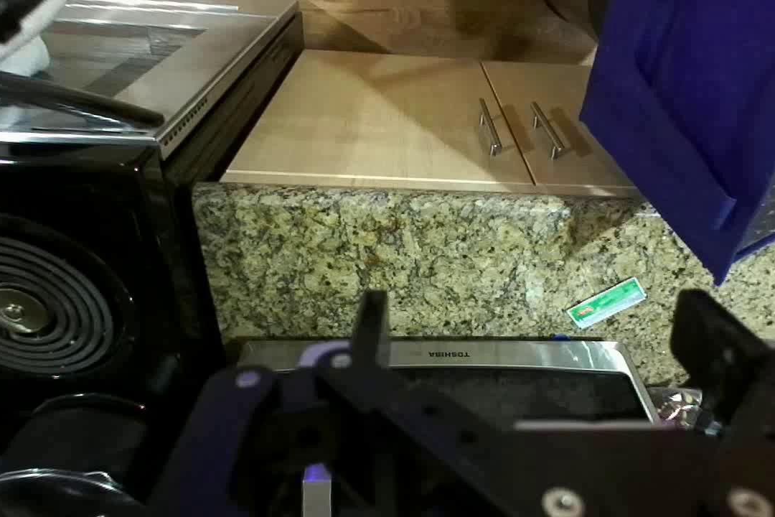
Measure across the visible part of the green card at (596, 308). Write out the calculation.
Real span: about 9.6 cm
Edges: (572, 320), (641, 286)
Span in pixels = sqrt((641 - 572)^2 + (320 - 286)^2) = 77 px
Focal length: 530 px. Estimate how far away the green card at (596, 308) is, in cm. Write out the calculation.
Depth = focal length * real span / span in pixels = 530 * 9.6 / 77 = 66.1 cm
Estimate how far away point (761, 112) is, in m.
0.416
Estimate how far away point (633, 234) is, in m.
0.622
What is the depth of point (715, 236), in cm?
46.5
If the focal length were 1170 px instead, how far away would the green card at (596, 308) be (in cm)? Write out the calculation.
Depth = focal length * real span / span in pixels = 1170 * 9.6 / 77 = 145.9 cm
